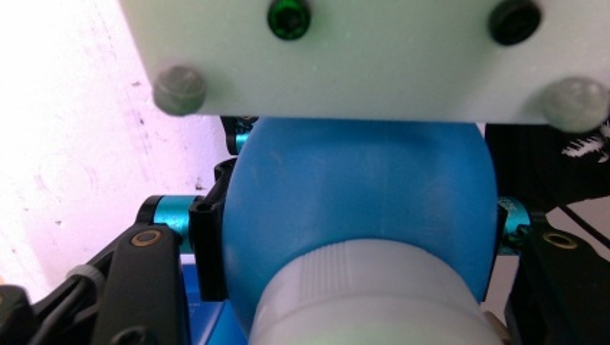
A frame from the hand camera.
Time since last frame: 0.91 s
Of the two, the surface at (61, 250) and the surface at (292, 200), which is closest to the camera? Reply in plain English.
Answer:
Should be the surface at (292, 200).
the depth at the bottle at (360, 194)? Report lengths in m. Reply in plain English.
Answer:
It's about 0.067 meters away.
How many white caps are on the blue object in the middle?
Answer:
One
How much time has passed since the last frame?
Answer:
It has been 0.91 s since the last frame.
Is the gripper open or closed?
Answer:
The gripper is closed around a blue object with a white cap.
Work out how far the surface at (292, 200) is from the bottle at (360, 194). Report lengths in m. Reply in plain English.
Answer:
~0.015 meters
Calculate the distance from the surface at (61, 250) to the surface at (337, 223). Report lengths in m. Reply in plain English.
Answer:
Around 0.378 meters, point to point.
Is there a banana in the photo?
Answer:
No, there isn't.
